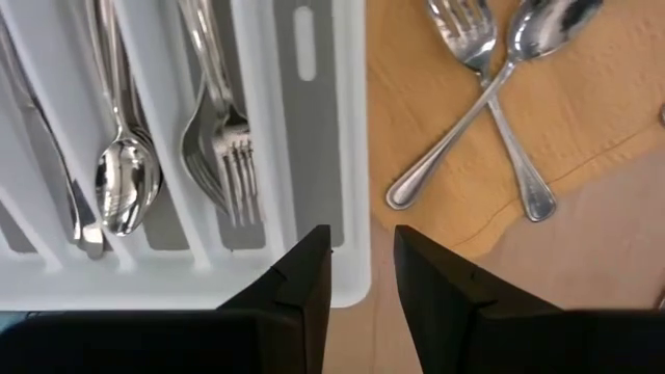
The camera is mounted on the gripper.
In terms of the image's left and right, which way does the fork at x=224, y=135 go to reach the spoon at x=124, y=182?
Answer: left
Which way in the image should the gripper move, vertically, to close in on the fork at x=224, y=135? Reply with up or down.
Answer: up
